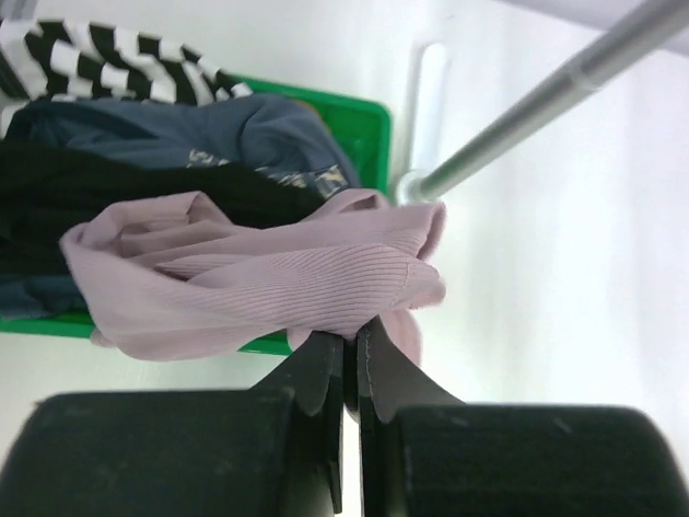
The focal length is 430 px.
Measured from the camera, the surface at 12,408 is 14 in away.
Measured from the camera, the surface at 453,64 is 20 in away.
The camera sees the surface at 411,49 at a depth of 20 in.
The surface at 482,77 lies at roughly 20 in from the camera.
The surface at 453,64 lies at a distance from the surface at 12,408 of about 22 in.
